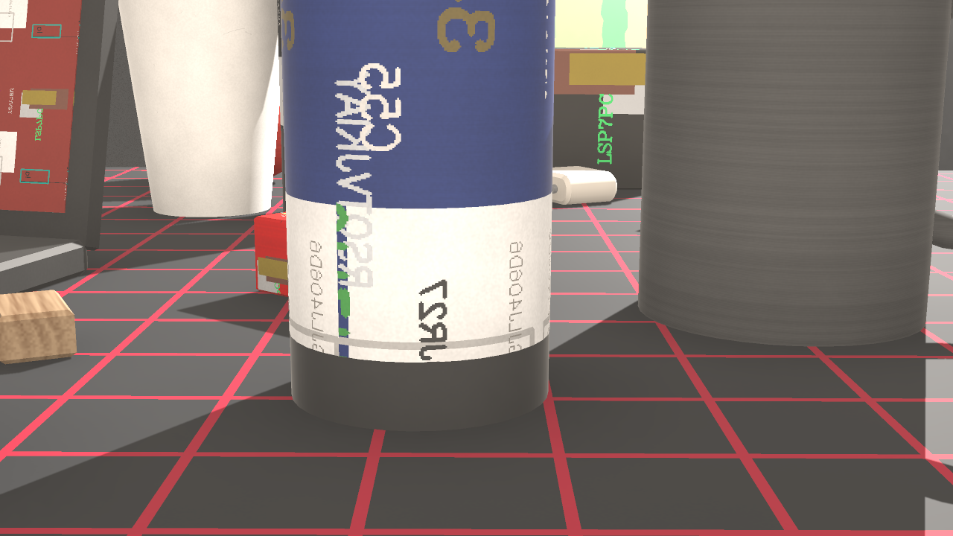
Query: Depth estimate for pixel [701, 170], please. Measure in cm.
Result: 32.1 centimetres
Query: Depth estimate for pixel [460, 352], please. Measure in cm.
Result: 24.7 centimetres
Query: Depth estimate for the charger @ [582, 185], please. Measure in cm.
Result: 56.8 centimetres
Query: Depth estimate for pixel [226, 91], please. Measure in cm.
Result: 51.6 centimetres
Query: Depth estimate for pixel [760, 450], please. Measure in cm.
Result: 23.8 centimetres
Query: Depth estimate for pixel [389, 331], please. Measure in cm.
Result: 24.5 centimetres
Query: what depth is pixel [647, 68] at
Measure in cm.
Result: 34.4 centimetres
Query: From the camera, how far is pixel [639, 145], in cm?
Result: 62.2 centimetres
